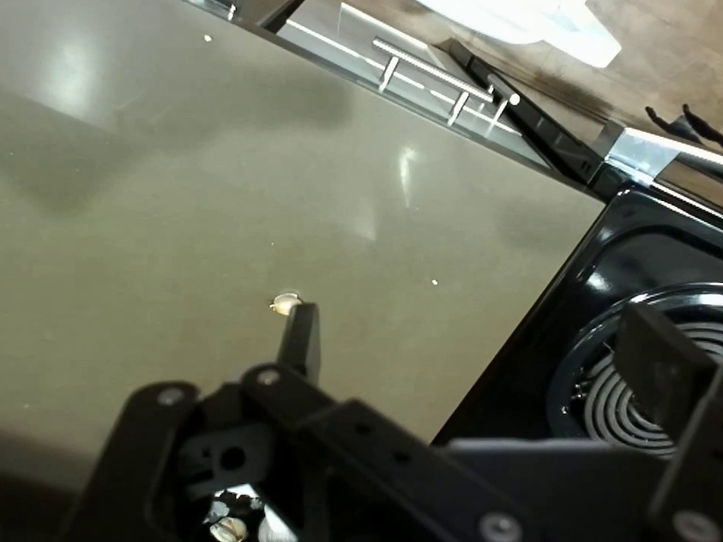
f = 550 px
Operator: Next: the spot at (703, 464) or the spot at (586, 232), which is closer to the camera?
Robot: the spot at (703, 464)
Operator: Estimate how far from the lens the spot at (217, 165) is. Report lengths in millimeters.
Robot: ~435 mm
Operator: The spot at (379, 363) and the spot at (306, 402): which of them is farther from the lens?
Robot: the spot at (379, 363)
Operator: Of the spot at (310, 503) and the spot at (315, 98), is the latter farther from the camera? (Y/N)
Robot: Y
Operator: Using depth, how far is the spot at (315, 98) from the spot at (217, 165) (millimeters)?
Robot: ~95 mm
